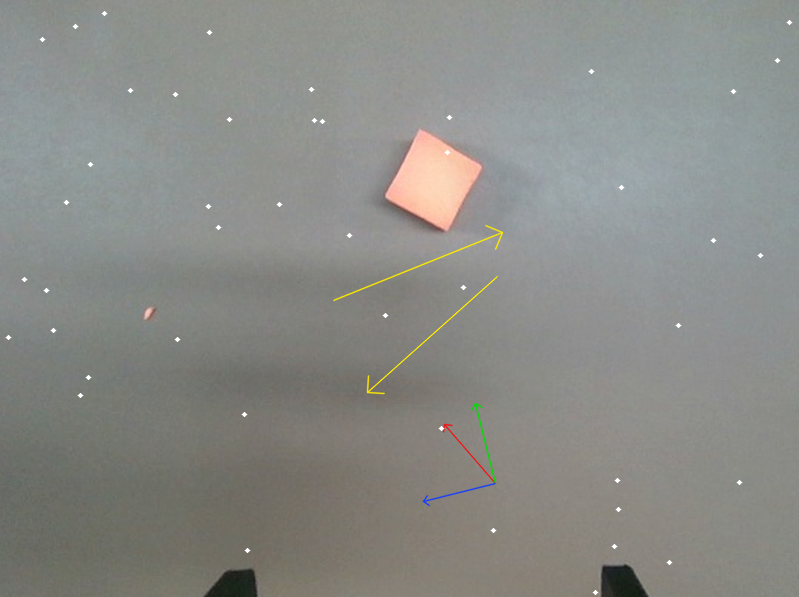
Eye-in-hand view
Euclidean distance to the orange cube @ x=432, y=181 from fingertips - 16 inches
